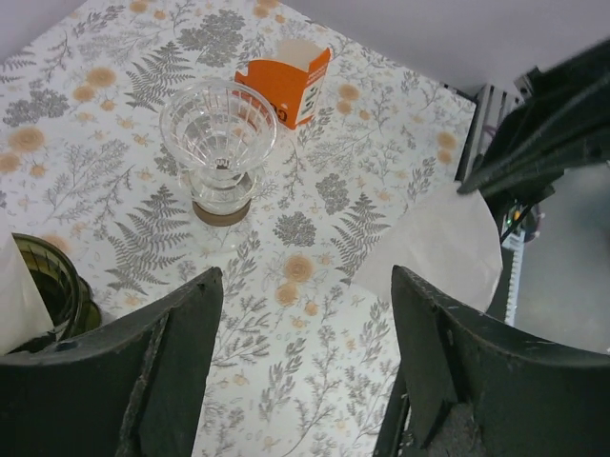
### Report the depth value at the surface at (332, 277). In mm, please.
about 528 millimeters

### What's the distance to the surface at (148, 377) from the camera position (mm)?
about 81 millimeters

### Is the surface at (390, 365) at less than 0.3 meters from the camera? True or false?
false

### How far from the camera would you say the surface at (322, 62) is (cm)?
about 51.8 centimeters

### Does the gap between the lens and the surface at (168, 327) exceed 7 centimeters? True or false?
true

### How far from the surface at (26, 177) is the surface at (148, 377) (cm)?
about 53.8 centimeters

